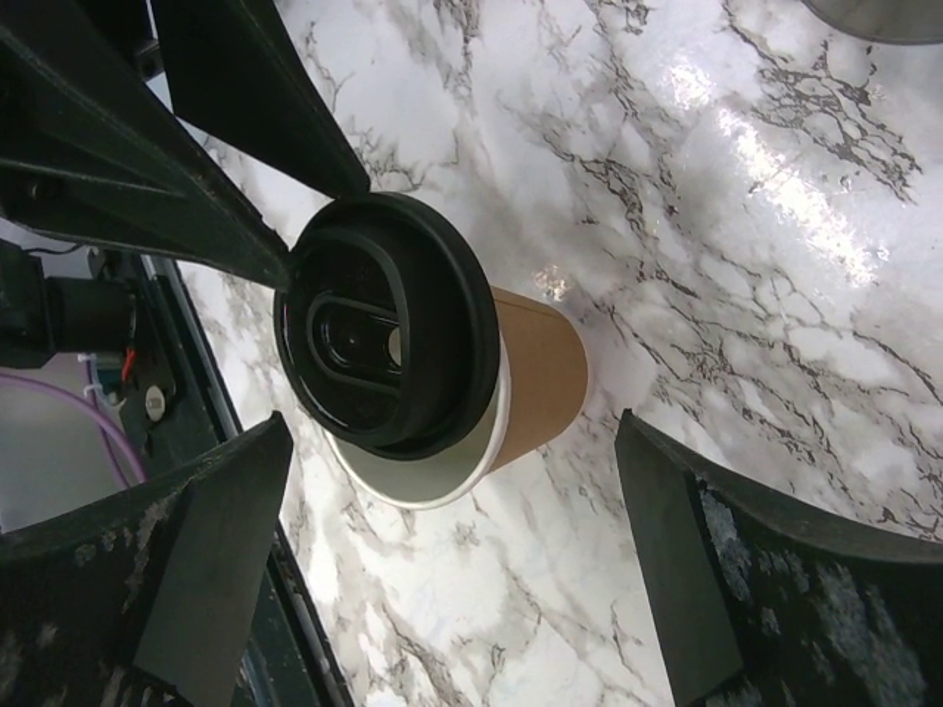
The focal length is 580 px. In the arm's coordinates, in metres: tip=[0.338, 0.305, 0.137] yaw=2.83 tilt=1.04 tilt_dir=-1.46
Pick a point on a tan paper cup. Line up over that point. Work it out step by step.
Tan paper cup: pixel (541, 386)
Going straight down, the gripper lands at: (516, 423)
Offset right in the image ≈ -0.007 m (measured parallel to the ground, though from here the point appears right of the landing spot)
Offset up in the image ≈ 0.011 m
Image right, in the arm's axes = (cos(yaw), sin(yaw)) = (cos(2.83), sin(2.83)) = (-0.952, 0.307)
Image up, in the arm's axes = (-sin(yaw), cos(yaw)) = (-0.307, -0.952)
Move = offset right * image right + offset up * image up = -0.007 * (-0.952, 0.307) + 0.011 * (-0.307, -0.952) = (0.003, -0.013) m
Goal = tip + move = (0.338, 0.305) + (0.003, -0.013) = (0.341, 0.292) m
Length of the move = sqrt(0.003^2 + (-0.013)^2) = 0.013 m
Lined up before moving (within 0.02 m)? 0.013 < 0.02, so yes
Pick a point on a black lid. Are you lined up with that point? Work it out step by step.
Black lid: pixel (385, 279)
Going straight down, the gripper lands at: (516, 423)
Offset right in the image ≈ -0.029 m
Offset up in the image ≈ 0.043 m
Image right, in the arm's axes = (cos(yaw), sin(yaw)) = (cos(2.83), sin(2.83)) = (-0.952, 0.307)
Image up, in the arm's axes = (-sin(yaw), cos(yaw)) = (-0.307, -0.952)
Move = offset right * image right + offset up * image up = -0.029 * (-0.952, 0.307) + 0.043 * (-0.307, -0.952) = (0.014, -0.050) m
Goal = tip + move = (0.338, 0.305) + (0.014, -0.050) = (0.352, 0.255) m
Length of the move = sqrt(0.014^2 + (-0.050)^2) = 0.052 m
Lined up (within 0.02 m)? 0.052 >= 0.02, so no
